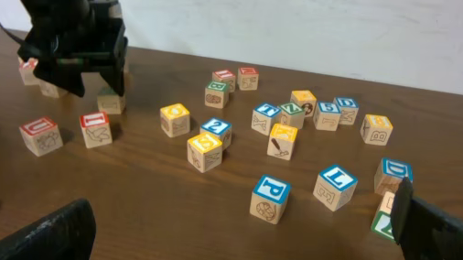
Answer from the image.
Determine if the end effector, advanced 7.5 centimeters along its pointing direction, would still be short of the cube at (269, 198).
Yes.

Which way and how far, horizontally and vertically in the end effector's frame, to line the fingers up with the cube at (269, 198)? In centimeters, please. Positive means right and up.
2.5, -11.3

